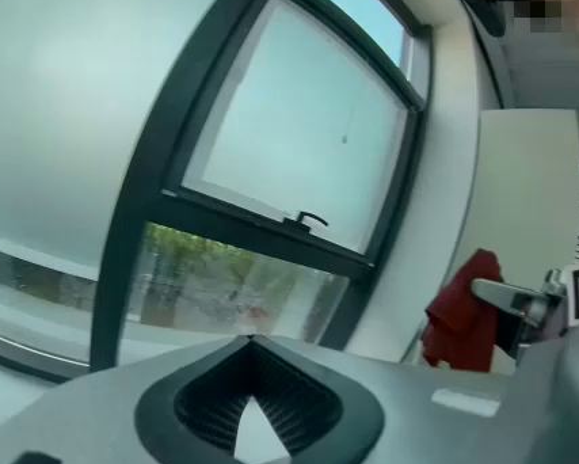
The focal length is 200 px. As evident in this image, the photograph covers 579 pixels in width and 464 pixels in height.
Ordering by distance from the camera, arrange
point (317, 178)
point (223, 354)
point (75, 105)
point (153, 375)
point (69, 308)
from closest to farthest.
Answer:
point (153, 375)
point (223, 354)
point (75, 105)
point (69, 308)
point (317, 178)

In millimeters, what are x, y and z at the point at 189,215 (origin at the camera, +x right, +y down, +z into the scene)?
(-242, -44, 459)

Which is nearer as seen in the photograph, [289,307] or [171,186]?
[171,186]

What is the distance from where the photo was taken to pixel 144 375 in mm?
54

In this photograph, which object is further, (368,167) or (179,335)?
(368,167)

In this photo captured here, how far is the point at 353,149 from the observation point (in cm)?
80.2

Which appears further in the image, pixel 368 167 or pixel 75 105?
pixel 368 167

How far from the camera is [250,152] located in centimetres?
58.0

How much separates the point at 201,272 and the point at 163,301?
15.1 centimetres

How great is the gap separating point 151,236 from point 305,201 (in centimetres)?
51.0

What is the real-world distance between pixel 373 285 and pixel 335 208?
38.6 cm

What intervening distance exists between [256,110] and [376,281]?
81.6cm

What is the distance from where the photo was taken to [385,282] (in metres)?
0.880

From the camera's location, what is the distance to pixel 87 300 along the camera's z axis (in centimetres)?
39.0

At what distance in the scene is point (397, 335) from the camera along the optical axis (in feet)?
2.558

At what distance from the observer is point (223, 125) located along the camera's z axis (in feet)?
1.704

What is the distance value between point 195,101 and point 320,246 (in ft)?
1.843

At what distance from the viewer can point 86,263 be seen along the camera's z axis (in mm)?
377

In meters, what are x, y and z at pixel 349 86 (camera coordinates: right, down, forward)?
(0.258, -0.573, 0.733)

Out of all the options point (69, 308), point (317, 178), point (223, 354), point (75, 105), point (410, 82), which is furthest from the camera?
point (410, 82)

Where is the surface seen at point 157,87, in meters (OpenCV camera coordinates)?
(-0.317, -0.383, 0.396)

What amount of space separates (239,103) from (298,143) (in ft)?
0.754

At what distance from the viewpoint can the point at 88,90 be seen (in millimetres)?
299
